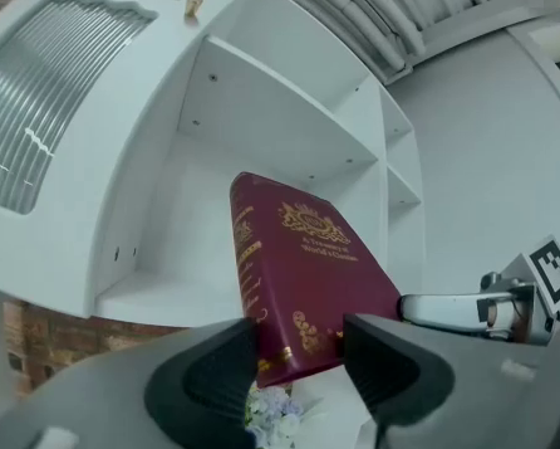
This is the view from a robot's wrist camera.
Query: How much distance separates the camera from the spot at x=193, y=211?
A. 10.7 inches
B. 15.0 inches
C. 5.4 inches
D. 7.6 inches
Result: B
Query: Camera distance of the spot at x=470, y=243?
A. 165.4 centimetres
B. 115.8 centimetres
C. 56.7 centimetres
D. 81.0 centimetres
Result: C
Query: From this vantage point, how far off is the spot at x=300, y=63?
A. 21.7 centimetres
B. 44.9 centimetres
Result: B
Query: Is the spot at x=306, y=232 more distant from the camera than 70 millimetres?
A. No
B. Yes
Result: B
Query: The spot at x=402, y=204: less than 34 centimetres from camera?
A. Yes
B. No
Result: B
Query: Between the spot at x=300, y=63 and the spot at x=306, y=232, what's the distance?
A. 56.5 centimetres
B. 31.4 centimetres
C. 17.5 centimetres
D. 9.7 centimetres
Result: A
